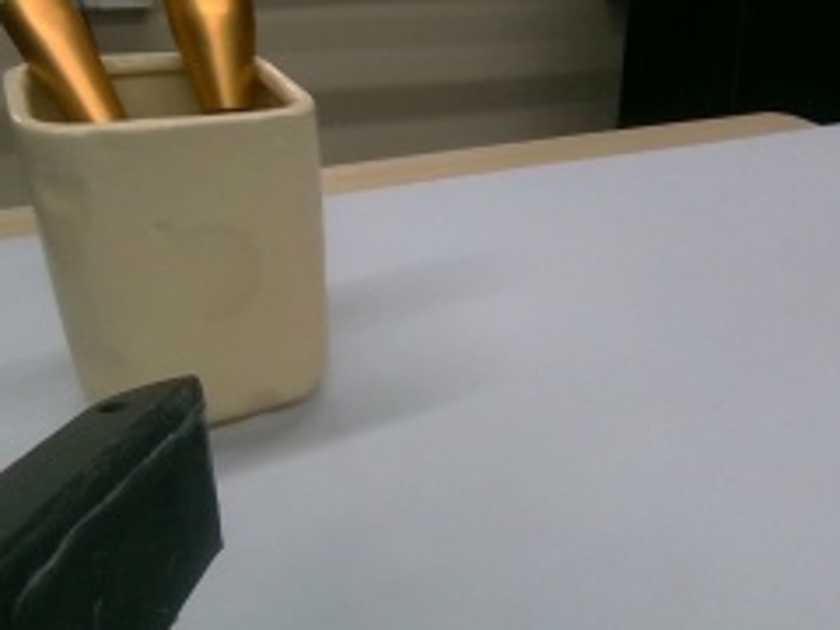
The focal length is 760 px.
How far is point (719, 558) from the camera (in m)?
0.23
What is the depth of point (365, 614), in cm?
20.8
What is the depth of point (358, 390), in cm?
29.4
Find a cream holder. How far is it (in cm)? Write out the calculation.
Location: (180, 187)
Edges: (47, 252), (318, 222)
Apparent span = √((318 − 47)² + (252 − 222)²) = 273 px
Real span ≈ 7.8 cm
Depth = focal length × real span ÷ apparent span = 760 × 7.8 ÷ 273 = 21.7 cm
